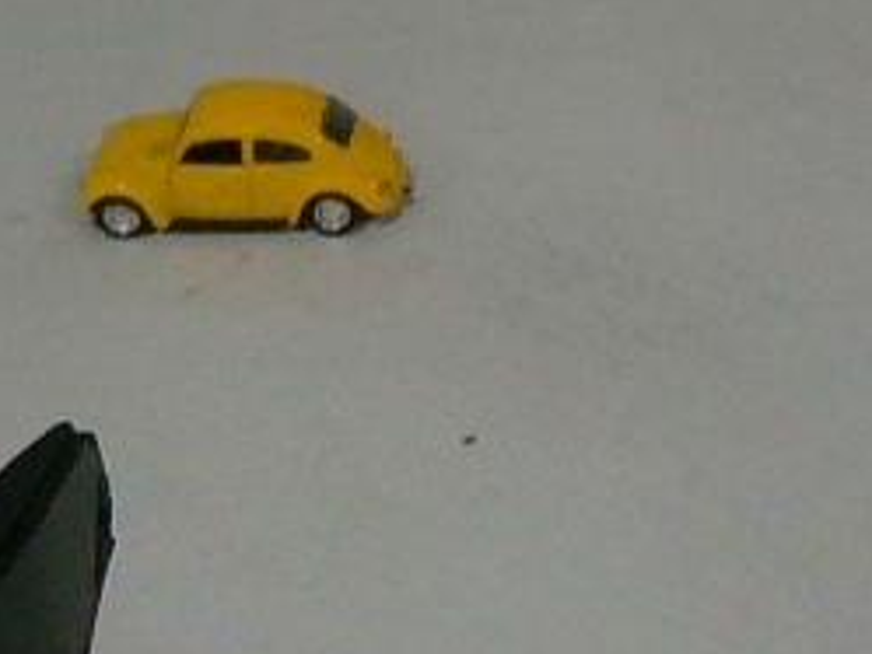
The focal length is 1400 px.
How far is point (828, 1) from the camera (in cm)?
72.1
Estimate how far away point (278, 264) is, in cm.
53.0
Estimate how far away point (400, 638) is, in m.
0.390
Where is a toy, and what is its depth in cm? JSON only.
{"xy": [264, 155], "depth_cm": 47.8}
